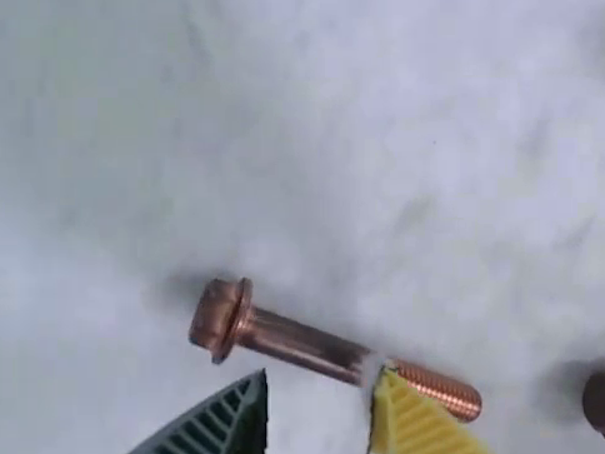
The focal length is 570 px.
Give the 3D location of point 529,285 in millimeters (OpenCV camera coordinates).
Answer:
(54, 14, 136)

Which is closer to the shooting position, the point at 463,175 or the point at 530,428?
the point at 463,175

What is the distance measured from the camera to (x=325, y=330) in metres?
0.14

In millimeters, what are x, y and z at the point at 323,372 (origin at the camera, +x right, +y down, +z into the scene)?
(5, 33, 128)

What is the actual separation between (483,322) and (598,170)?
0.140 feet

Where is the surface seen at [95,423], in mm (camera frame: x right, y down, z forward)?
(-51, 48, 139)

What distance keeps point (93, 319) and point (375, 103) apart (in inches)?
3.10

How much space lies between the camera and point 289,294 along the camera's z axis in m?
0.13

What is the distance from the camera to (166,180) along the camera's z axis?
0.387 ft

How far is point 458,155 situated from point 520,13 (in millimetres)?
30

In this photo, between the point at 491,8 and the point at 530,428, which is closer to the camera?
the point at 491,8

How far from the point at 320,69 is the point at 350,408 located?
0.275 ft

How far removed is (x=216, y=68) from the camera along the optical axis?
0.11 meters

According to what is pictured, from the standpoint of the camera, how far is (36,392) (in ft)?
0.44

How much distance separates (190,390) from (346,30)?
9.0 cm

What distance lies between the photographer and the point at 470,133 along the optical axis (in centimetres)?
12.1

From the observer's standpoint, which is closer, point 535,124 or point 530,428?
point 535,124

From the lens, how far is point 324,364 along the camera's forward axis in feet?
0.41

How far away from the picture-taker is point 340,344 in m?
0.13

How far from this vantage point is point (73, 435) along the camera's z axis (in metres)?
0.14
